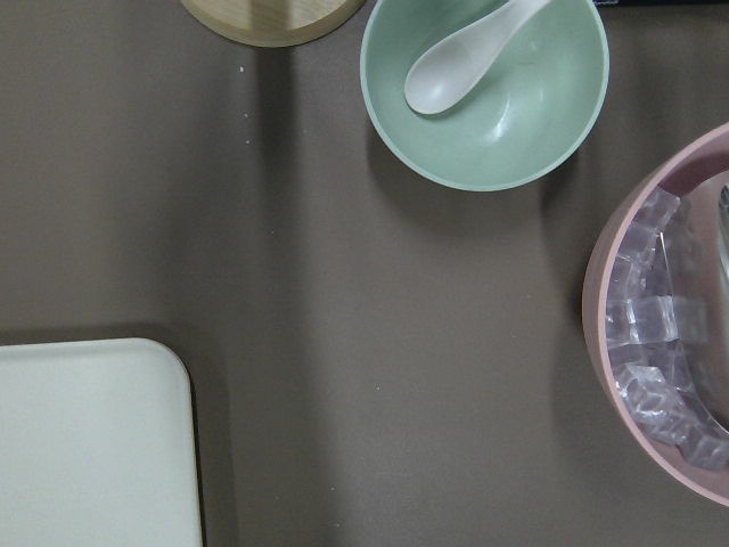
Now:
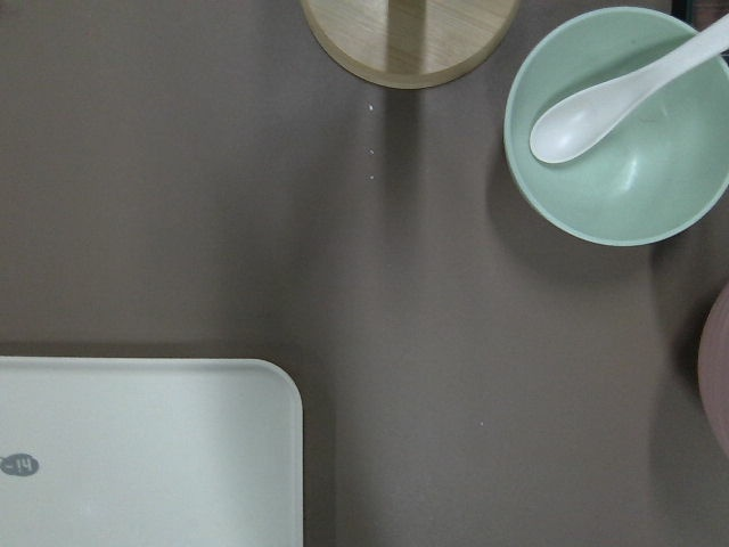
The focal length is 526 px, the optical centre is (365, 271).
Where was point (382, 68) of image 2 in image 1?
[247, 27]
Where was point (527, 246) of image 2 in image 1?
[413, 202]
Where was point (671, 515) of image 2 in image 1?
[581, 471]
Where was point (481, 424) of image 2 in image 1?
[378, 390]
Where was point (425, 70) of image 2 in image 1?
[292, 25]
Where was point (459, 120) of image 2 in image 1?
[334, 76]
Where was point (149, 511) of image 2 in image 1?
[44, 502]
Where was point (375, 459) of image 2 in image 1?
[272, 434]
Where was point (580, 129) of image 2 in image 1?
[453, 75]
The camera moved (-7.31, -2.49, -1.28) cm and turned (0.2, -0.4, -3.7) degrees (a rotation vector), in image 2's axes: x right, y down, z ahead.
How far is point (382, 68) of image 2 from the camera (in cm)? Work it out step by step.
In image 1: (247, 27)
Lens distortion: small
With the camera's turn undone = (247, 27) rotated by (-0.2, 0.4, 3.7) degrees = (267, 23)
Disparity in x = 267 - 382 = -115 px
Pixels from centre = 267 - 365 = -98 px
Depth = (focal length · move right - pixels from centre · move ahead) / disparity = (526 · (-7.31) - (-98) · (-1.28)) / (-115) = (-3845.06 - 125.44) / (-115) = -3970.5 / (-115) = 34.5 cm
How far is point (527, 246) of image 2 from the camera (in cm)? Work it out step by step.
In image 1: (413, 202)
Lens distortion: small
With the camera's turn undone = (413, 202) rotated by (-0.2, 0.4, 3.7) degrees = (421, 207)
Disparity in x = 421 - 527 = -106 px
Pixels from centre = 421 - 365 = 56 px
Depth = (focal length · move right - pixels from centre · move ahead) / disparity = (526 · (-7.31) - 56 · (-1.28)) / (-106) = (-3845.06 - (-71.68)) / (-106) = -3773.38 / (-106) = 35.6 cm
